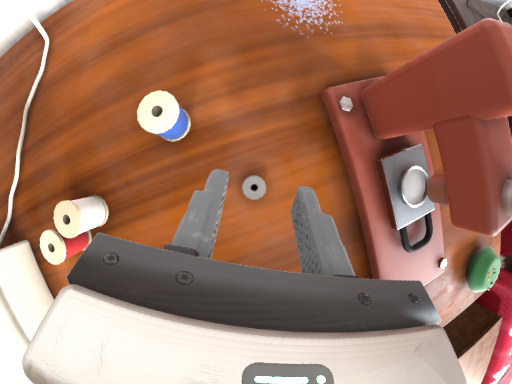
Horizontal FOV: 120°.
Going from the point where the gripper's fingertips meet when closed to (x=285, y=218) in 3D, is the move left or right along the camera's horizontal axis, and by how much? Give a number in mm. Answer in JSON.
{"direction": "right", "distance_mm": 24}

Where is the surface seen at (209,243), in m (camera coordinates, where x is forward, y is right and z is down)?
(0.089, -0.017, 0.019)

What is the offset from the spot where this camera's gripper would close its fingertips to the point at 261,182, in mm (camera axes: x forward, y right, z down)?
(55, 2, -8)

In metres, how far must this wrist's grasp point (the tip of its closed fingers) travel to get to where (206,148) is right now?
0.087

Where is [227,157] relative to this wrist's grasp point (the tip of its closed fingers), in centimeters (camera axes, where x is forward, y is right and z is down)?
(6.3, -2.9, -3.1)

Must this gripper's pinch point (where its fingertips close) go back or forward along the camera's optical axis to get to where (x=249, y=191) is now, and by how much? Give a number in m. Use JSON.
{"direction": "forward", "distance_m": 0.055}

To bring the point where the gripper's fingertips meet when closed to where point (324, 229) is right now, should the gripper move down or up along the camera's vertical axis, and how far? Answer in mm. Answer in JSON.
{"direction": "down", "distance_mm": 18}

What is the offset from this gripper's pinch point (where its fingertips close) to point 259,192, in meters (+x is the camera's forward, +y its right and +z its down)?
(0.056, 0.000, 0.000)

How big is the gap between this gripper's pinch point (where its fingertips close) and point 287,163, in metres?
0.077

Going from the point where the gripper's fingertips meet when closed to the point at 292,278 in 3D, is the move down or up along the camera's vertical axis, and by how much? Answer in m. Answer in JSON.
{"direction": "down", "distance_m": 0.024}

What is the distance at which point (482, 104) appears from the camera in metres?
0.081

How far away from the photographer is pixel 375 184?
0.208 metres

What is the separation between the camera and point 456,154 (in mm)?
112

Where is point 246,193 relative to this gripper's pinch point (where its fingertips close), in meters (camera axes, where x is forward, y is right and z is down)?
(0.055, -0.011, 0.001)

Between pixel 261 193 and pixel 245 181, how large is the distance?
0.017 metres

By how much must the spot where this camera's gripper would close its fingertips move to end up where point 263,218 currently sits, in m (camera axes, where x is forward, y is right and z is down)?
(0.070, 0.004, 0.024)

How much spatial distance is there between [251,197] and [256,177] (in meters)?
0.018

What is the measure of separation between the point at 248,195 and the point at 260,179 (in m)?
0.017

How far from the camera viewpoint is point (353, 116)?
0.662ft

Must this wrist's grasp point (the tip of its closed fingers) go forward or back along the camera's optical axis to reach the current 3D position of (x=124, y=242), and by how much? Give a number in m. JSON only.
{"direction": "back", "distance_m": 0.091}
